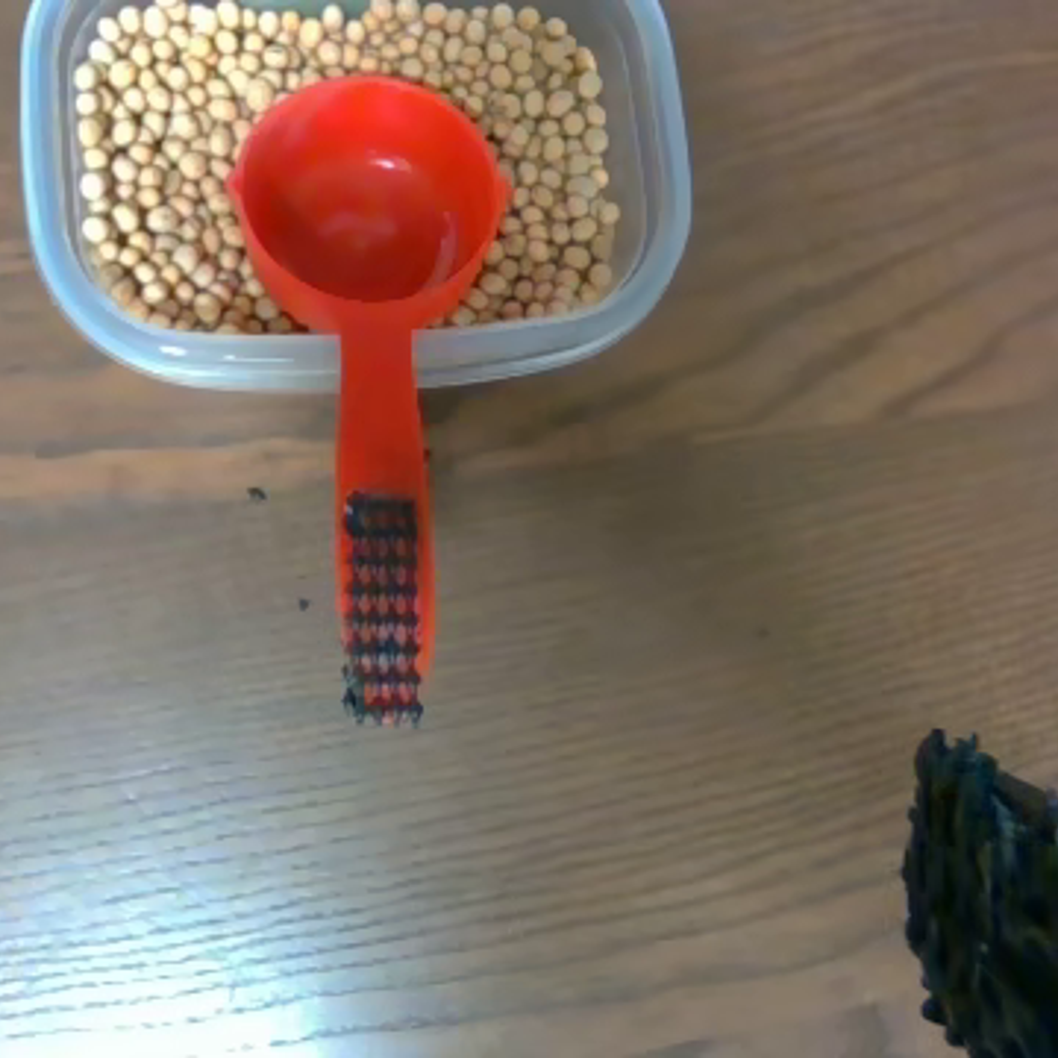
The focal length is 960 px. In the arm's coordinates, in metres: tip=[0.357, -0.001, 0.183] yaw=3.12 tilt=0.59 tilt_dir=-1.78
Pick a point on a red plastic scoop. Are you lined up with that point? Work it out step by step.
Red plastic scoop: at (368, 189)
Spot straight below the gripper: (326, 739)
Error right in the picture ≈ 0.006 m
Error up in the picture ≈ 0.139 m
Picture right, in the arm's axes = (cos(yaw), sin(yaw)) = (cos(3.12), sin(3.12)) = (-1.000, 0.022)
Picture up, in the arm's axes = (-sin(yaw), cos(yaw)) = (-0.022, -1.000)
Move = error right × picture right + error up × picture up = 0.006 × (-1.000, 0.022) + 0.139 × (-0.022, -1.000) = (-0.009, -0.139) m
New position = tip + move = (0.357, -0.001) + (-0.009, -0.139) = (0.348, -0.140) m
Distance to move = √((-0.009)² + (-0.139)²) = 0.139 m
Lined up (within 0.02 m)? 0.139 ≥ 0.02, so no
